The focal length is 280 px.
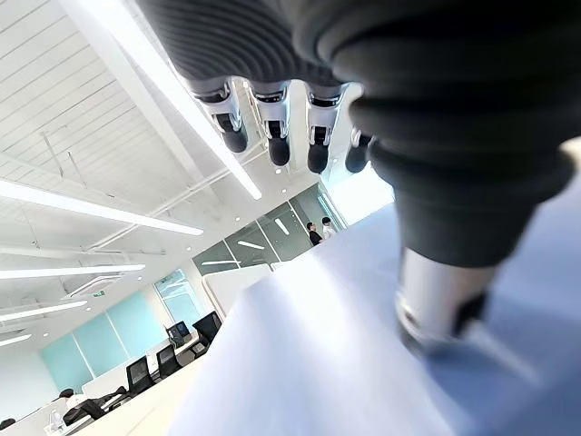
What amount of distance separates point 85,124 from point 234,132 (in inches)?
109.03

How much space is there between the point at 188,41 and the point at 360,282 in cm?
12.5

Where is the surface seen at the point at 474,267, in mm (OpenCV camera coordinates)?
(38, 7, 61)

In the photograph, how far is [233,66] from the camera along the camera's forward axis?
0.082 meters

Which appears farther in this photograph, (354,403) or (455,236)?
(354,403)

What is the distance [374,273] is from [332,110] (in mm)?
87

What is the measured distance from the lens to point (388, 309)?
11.4 cm

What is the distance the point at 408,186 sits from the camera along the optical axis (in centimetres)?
5.6

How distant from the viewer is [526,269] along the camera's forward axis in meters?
0.104

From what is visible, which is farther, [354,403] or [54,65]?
[54,65]

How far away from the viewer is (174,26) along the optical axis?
6.8 centimetres

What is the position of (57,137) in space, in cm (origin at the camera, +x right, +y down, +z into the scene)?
(-187.2, -76.8, 220.5)

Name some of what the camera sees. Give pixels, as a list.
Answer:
- pale blue cover (345, 364)

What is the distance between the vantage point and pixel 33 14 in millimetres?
1495

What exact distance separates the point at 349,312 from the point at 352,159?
0.297ft

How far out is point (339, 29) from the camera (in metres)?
0.052

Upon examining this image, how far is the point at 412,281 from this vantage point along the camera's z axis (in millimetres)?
69

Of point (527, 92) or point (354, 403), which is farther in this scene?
point (354, 403)
